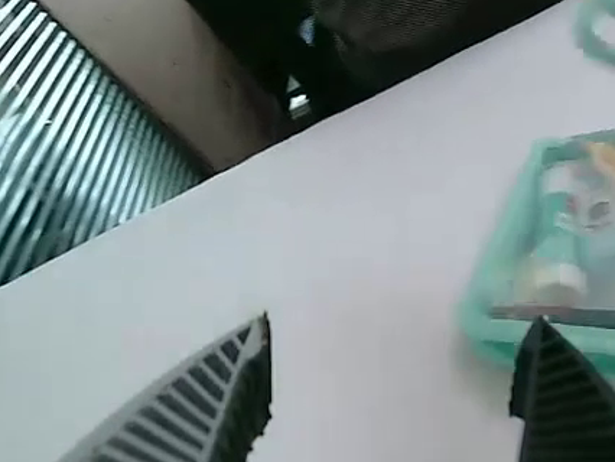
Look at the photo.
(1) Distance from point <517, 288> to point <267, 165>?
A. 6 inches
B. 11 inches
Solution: B. 11 inches
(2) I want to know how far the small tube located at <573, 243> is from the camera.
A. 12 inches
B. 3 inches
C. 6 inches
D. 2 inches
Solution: A. 12 inches
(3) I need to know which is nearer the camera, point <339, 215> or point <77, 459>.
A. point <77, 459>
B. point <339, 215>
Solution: A. point <77, 459>
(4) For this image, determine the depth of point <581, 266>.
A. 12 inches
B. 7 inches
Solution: A. 12 inches
